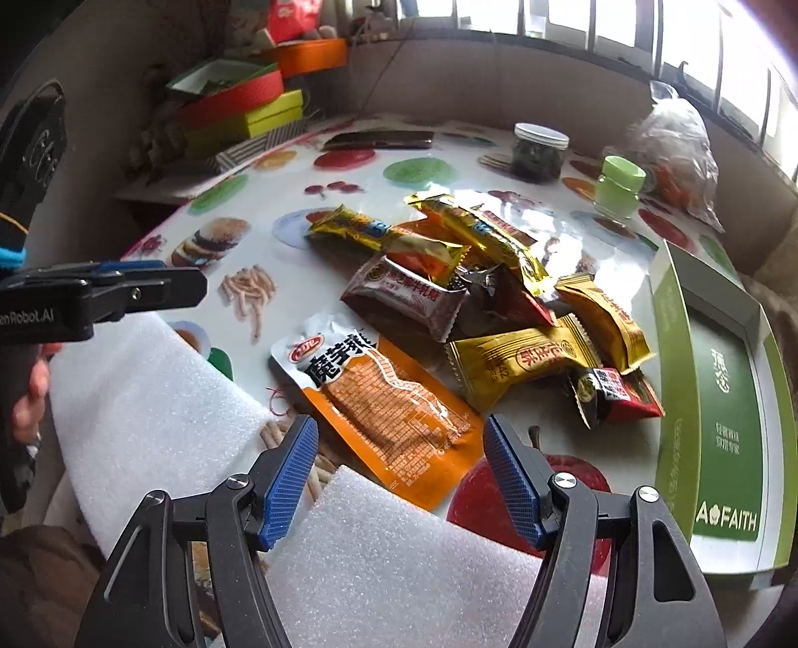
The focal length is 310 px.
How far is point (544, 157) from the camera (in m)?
0.293
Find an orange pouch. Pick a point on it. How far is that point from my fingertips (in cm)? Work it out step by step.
Where the fingertips would meet: pixel (400, 423), depth ≈ 12.9 cm
Orange pouch: pixel (408, 428), depth ≈ 13.3 cm
Ahead = object depth - fingertip depth = 13.3 - 12.9 = 0.4 cm
Right of the fingertips ≈ 0.4 cm
Down from the fingertips ≈ 0.3 cm
Total distance = √(ahead² + right² + down²) = √(0.4² + 0.4² + 0.3²) = 0.6 cm
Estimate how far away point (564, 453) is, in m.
0.125
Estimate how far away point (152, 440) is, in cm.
12.9
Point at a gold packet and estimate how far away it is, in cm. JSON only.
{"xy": [616, 334], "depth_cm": 14.1}
